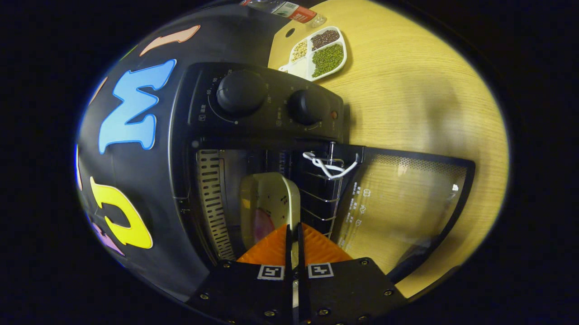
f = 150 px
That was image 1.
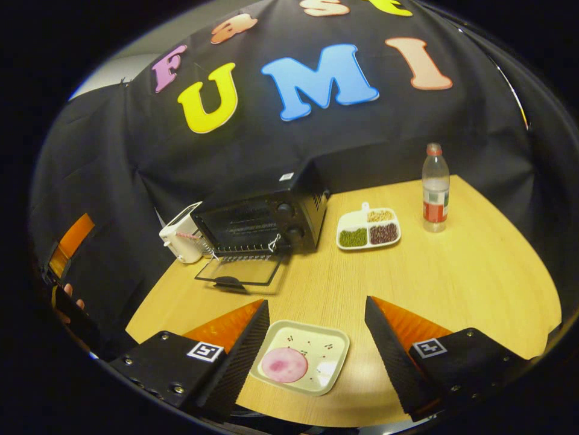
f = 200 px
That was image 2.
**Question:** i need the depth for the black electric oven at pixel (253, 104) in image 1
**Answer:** Around 0.083 m.

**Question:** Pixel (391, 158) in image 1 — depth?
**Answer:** Around 0.122 m.

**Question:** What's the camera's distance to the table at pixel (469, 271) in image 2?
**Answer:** Around 0.221 m.

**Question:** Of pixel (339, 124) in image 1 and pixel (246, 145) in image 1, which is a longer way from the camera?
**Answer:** Pixel (339, 124) in image 1.

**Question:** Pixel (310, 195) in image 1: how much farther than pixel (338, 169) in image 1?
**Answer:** Around 0.034 m.

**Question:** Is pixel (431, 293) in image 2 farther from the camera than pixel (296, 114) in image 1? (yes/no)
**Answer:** Yes.

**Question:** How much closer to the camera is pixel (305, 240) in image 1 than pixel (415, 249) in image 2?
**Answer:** 0.231 m.

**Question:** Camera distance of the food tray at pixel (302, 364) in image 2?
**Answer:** Around 0.204 m.

